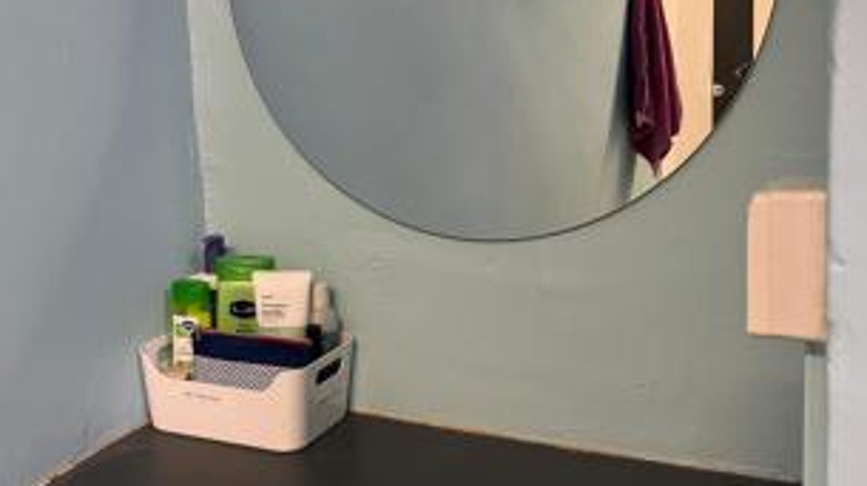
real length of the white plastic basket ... 0.8 feet
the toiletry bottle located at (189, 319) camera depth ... 6.9 feet
